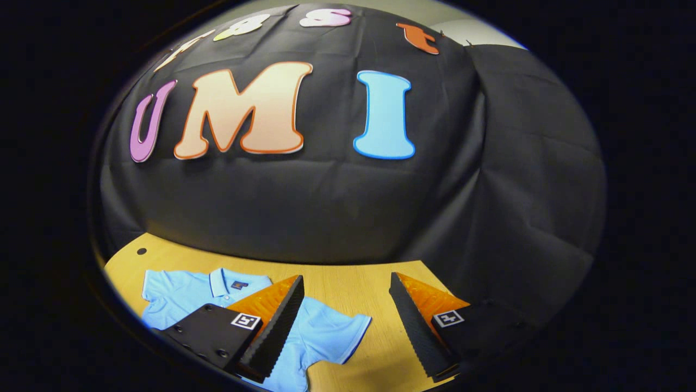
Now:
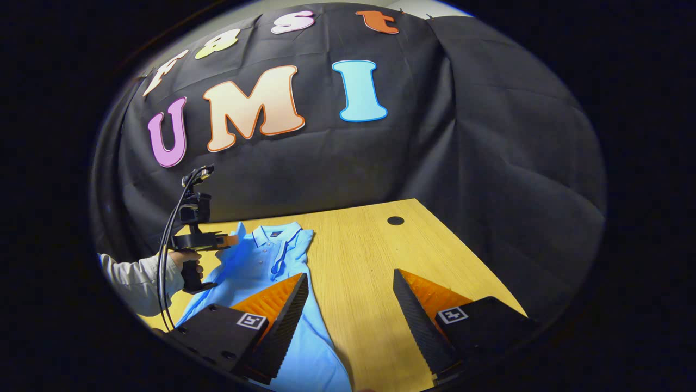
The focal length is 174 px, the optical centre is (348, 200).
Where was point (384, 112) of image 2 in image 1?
[410, 150]
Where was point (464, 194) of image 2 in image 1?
[471, 254]
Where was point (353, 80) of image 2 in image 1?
[380, 99]
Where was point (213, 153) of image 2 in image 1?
[179, 160]
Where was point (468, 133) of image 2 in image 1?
[491, 187]
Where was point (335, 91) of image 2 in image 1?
[353, 108]
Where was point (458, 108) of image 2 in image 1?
[485, 154]
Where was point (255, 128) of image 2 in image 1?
[236, 138]
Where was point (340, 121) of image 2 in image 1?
[352, 152]
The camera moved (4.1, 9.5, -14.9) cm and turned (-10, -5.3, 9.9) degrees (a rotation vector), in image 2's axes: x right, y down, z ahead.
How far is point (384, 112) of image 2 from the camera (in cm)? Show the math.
Match in image 1: (410, 150)
Lens distortion: too large to triangulate
Estimated depth: about 51.9 cm
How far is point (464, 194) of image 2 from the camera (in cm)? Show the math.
Match in image 1: (471, 254)
Lens distortion: too large to triangulate
Estimated depth: about 66.3 cm
